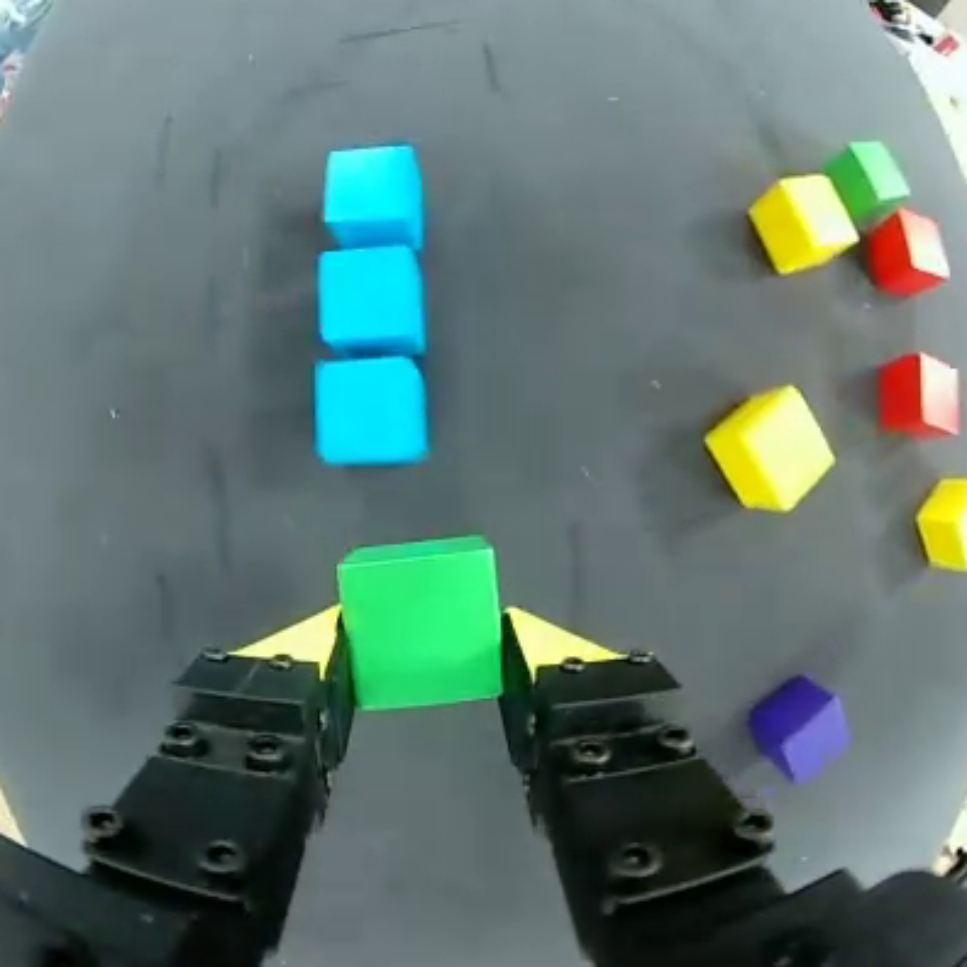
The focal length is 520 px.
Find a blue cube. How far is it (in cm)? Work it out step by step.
Pixel: (367, 396)
Edge pixels: (371, 360), (371, 465)
Apparent size = 465 − 360 = 105 px
Real size ≈ 3.2 cm
Distance = focal length × real size ÷ apparent size = 520 × 3.2 ÷ 105 = 15.8 cm
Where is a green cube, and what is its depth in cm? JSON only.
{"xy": [421, 601], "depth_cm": 9.5}
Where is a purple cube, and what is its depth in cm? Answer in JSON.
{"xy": [797, 726], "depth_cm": 13.0}
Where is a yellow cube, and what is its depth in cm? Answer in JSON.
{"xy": [770, 445], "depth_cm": 14.1}
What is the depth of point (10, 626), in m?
0.19
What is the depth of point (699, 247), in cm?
17.9
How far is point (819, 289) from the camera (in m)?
0.17
